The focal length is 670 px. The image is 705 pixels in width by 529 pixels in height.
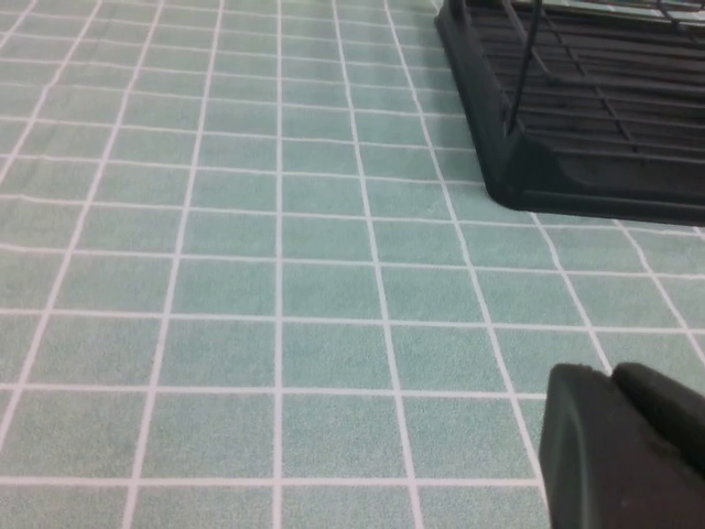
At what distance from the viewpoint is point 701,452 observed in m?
0.083

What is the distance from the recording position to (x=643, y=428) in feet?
0.295

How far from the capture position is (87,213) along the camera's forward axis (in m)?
0.355

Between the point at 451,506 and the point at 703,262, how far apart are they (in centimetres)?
22.3

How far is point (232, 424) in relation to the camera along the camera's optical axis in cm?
26.0

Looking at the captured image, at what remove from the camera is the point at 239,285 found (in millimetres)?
322

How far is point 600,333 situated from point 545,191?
0.343ft

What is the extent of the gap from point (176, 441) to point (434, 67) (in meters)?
0.398

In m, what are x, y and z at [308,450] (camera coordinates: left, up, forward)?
(0.014, -0.067, 0.254)

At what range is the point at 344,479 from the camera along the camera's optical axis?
0.246m

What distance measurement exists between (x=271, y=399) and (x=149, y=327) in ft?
0.222

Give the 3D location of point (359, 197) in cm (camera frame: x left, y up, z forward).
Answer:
(-0.8, 4.4, 39.1)

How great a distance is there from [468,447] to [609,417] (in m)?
0.176

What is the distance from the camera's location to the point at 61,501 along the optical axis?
0.757 ft

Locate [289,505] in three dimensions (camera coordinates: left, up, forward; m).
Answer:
(0.020, -0.082, 0.237)

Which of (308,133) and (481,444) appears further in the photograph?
(308,133)

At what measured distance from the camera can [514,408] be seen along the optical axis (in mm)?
278

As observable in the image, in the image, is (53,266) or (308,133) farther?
(308,133)

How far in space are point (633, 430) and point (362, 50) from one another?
518 millimetres

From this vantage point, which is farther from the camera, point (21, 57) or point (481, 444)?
point (21, 57)

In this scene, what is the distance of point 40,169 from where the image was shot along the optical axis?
0.383 metres
